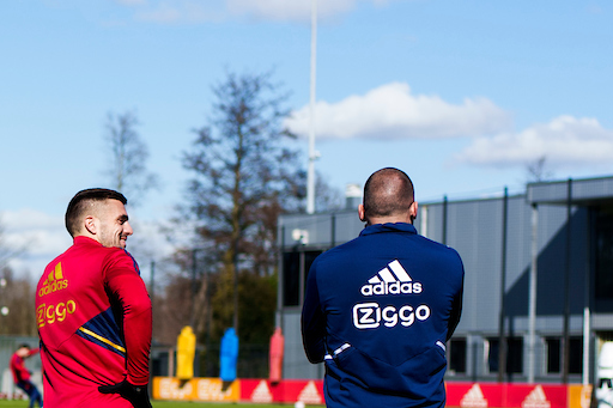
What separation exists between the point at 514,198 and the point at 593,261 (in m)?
3.63

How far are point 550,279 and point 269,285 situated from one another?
21.5 meters

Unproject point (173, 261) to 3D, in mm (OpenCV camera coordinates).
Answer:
(-5795, 2488, 59908)

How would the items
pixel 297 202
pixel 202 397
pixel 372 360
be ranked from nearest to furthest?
1. pixel 372 360
2. pixel 202 397
3. pixel 297 202

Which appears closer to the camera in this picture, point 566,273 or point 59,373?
point 59,373

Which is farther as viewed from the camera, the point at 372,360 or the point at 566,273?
the point at 566,273

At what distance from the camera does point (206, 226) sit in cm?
6066

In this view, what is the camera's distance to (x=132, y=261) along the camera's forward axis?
5017 millimetres

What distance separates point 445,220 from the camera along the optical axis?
1953 inches

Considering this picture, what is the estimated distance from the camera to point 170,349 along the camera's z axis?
53.7 metres

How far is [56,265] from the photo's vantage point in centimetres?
514

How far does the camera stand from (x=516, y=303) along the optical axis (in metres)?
49.3

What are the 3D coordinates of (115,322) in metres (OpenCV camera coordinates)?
(-0.70, 0.43, 5.02)

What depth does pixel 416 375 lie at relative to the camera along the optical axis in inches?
188

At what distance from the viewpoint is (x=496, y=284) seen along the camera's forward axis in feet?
163

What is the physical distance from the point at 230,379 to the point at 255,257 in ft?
64.3

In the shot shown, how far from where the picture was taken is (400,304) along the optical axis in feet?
15.7

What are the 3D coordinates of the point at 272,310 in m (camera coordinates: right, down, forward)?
(-1.65, 5.17, 67.11)

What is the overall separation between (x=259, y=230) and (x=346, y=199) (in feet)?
20.3

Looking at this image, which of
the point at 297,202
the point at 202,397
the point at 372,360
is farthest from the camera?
the point at 297,202

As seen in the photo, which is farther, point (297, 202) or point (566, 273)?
point (297, 202)

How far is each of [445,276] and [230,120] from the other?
56.4 m

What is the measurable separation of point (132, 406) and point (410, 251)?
116 cm
